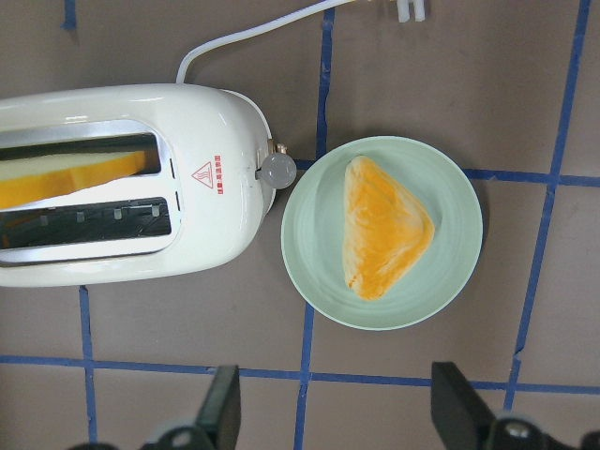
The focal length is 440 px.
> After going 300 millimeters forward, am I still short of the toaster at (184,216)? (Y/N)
N
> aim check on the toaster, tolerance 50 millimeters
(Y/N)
N
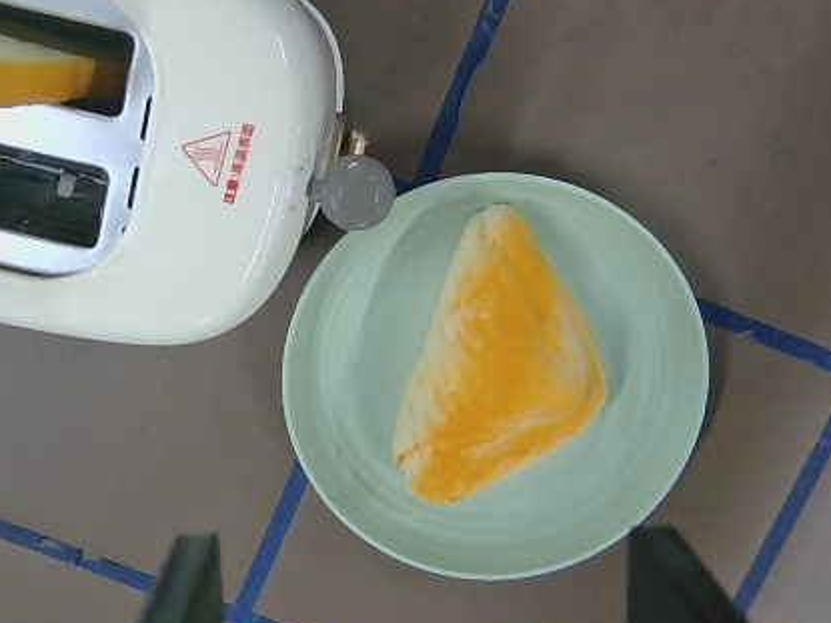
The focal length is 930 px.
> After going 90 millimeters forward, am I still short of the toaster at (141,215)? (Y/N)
Y
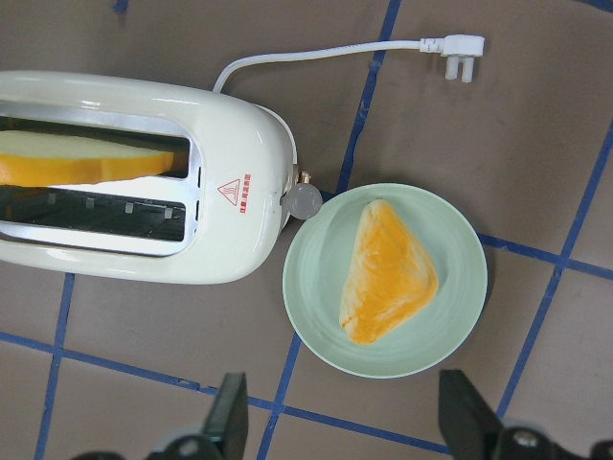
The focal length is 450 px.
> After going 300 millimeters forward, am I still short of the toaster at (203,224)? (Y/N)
N
